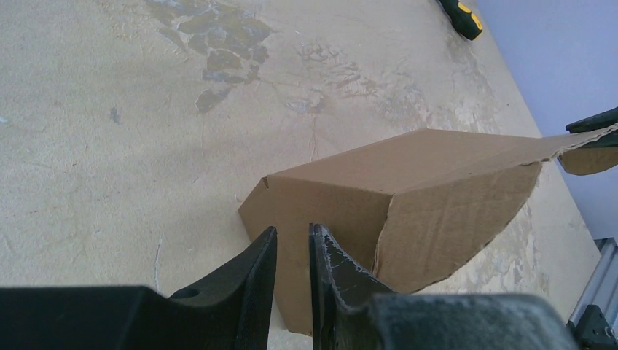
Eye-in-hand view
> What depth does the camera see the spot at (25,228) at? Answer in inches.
I'd estimate 6.3 inches.
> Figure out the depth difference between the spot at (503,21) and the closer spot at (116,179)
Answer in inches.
Just about 16.2 inches.
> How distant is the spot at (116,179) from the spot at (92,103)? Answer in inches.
roughly 2.0 inches
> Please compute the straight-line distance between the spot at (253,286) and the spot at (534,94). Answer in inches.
approx 27.0 inches
